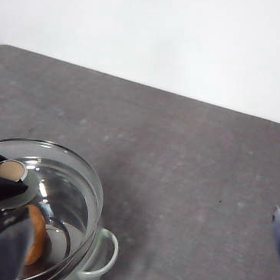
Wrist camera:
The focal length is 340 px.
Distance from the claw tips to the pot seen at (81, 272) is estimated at 35.6 centimeters.
